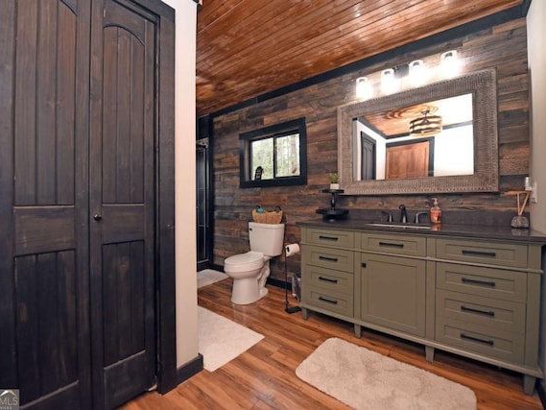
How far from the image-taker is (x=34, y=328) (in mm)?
1047

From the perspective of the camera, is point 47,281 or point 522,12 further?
point 522,12

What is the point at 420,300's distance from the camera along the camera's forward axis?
1.72 m

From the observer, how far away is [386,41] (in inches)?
86.5

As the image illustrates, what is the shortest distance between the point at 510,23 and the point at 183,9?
2.31 meters

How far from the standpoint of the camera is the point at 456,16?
1903 mm

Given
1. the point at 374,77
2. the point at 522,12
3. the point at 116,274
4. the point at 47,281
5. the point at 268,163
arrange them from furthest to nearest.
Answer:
1. the point at 268,163
2. the point at 374,77
3. the point at 522,12
4. the point at 116,274
5. the point at 47,281

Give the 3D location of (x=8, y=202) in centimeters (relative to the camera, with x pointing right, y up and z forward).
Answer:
(-110, 1, 97)

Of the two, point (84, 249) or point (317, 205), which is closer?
point (84, 249)

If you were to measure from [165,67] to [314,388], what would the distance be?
211 cm

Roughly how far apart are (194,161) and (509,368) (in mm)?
2263

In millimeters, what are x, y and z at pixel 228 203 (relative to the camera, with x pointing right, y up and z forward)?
(-693, 28, 3759)

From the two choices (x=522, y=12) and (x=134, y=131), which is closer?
(x=134, y=131)

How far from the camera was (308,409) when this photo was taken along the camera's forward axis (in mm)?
1333

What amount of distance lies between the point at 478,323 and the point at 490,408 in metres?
0.43

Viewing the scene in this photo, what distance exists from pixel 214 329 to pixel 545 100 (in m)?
2.75

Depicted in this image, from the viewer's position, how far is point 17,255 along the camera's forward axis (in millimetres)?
999

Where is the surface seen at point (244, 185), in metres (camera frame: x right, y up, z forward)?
(-0.43, 0.28, 3.53)

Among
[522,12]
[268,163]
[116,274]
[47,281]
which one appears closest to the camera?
[47,281]

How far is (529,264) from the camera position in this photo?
1423 mm

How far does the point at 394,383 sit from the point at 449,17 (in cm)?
262

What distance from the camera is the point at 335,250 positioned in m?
2.11

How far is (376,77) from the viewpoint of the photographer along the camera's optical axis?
242 centimetres
